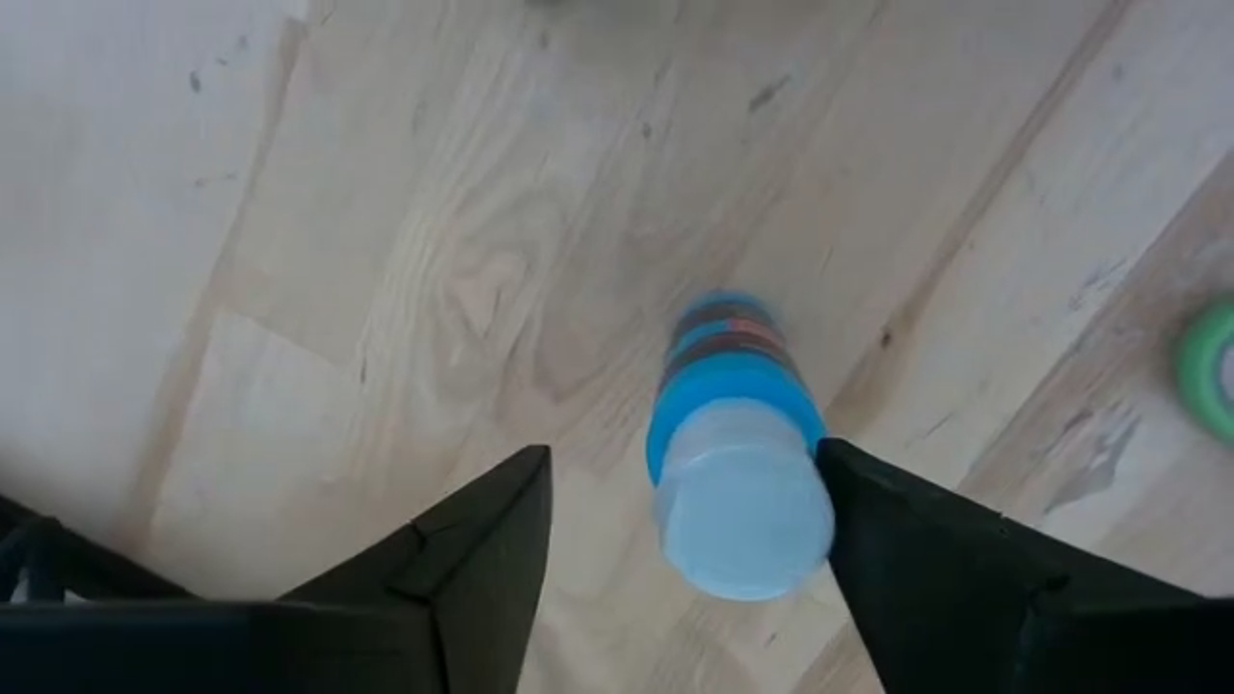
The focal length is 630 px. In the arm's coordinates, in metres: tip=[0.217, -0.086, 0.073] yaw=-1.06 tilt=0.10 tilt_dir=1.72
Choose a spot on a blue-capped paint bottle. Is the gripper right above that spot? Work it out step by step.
Blue-capped paint bottle: at (735, 452)
Going straight down, the gripper lands at: (679, 466)
Gap right in the image ≈ 0.008 m
Gap up in the image ≈ 0.007 m
Image right, in the arm's axes = (cos(yaw), sin(yaw)) = (cos(-1.06), sin(-1.06)) = (0.489, -0.872)
Image up, in the arm's axes = (-sin(yaw), cos(yaw)) = (0.872, 0.489)
Move = gap right · image right + gap up · image up = 0.008 · (0.489, -0.872) + 0.007 · (0.872, 0.489) = (0.010, -0.004) m
New position = tip + move = (0.217, -0.086) + (0.010, -0.004) = (0.227, -0.090) m
Length of the move = √(0.010² + (-0.004)²) = 0.011 m
Lined up (within 0.02 m)? 0.011 < 0.02, so yes
